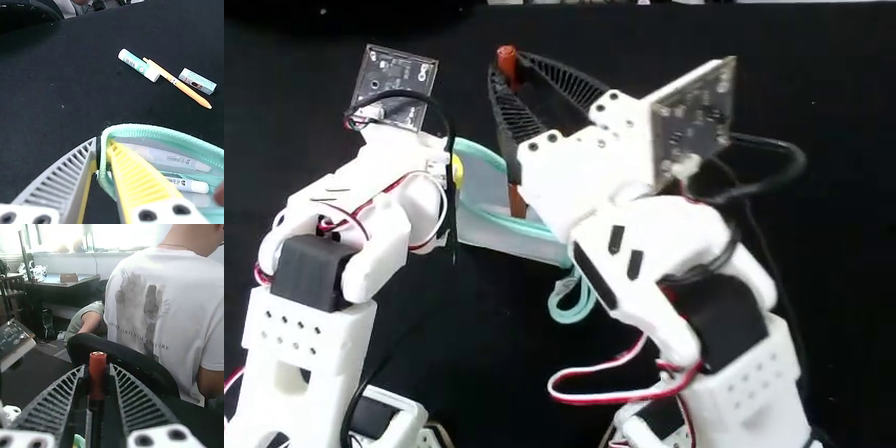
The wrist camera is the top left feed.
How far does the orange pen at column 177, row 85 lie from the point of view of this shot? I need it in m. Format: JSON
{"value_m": 0.299}
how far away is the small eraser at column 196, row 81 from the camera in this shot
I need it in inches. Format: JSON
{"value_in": 11.7}
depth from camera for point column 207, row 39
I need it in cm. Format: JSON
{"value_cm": 31.7}
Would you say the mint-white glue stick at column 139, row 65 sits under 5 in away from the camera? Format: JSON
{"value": false}
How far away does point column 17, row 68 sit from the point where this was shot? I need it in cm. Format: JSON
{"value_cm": 30.7}
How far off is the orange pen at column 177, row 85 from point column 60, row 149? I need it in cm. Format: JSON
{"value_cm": 18.4}
